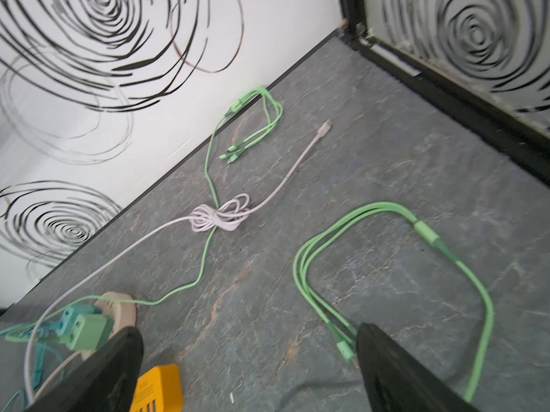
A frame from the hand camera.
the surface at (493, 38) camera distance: 0.26 m
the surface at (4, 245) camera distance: 0.50 m
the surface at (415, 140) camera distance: 0.27 m
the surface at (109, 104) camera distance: 0.38 m
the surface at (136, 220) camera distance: 0.46 m
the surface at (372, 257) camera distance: 0.24 m
